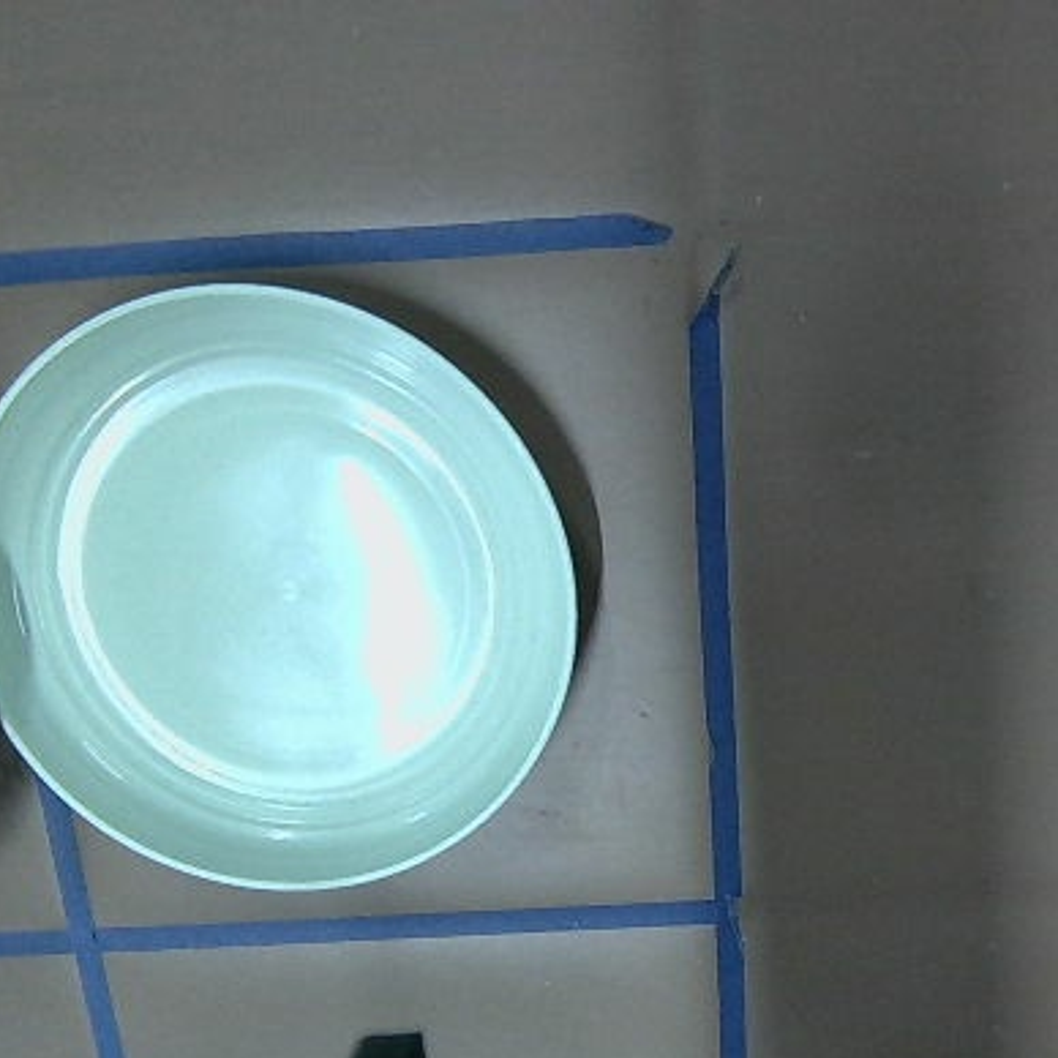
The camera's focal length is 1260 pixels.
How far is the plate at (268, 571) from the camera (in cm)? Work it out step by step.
True size ~ 19.8 cm
Edges: (265, 287), (265, 887)
Apparent size = 887 - 287 = 600 px
Distance = focal length * true size / apparent size = 1260 * 19.8 / 600 = 41.6 cm
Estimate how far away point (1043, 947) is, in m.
0.463
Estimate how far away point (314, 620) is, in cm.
42.2
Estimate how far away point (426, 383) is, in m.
0.394
